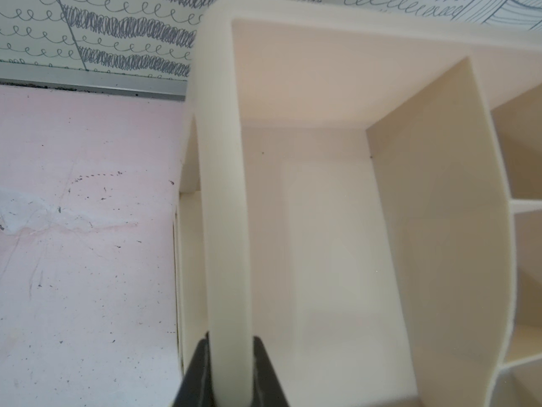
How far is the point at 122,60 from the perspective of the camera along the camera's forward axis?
1.078 ft

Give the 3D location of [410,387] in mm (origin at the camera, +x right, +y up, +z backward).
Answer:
(55, -70, -127)

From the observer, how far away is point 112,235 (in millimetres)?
299

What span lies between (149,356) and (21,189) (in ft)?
0.73

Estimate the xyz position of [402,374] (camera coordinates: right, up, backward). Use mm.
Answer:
(52, -65, -127)

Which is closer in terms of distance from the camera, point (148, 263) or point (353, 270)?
point (353, 270)

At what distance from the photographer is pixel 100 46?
30.4 centimetres

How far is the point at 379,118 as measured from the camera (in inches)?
5.39

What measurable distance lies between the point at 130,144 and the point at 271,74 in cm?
29.1

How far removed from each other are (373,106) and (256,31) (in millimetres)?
68

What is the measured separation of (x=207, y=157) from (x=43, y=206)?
31.8cm

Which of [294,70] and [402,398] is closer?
[294,70]

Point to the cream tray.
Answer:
(324, 255)

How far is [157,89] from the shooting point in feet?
1.19

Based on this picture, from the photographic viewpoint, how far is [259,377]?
2.92 inches

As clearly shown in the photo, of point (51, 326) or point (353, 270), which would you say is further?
point (51, 326)

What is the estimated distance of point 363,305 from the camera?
0.13 m

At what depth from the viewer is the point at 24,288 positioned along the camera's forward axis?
25.8cm
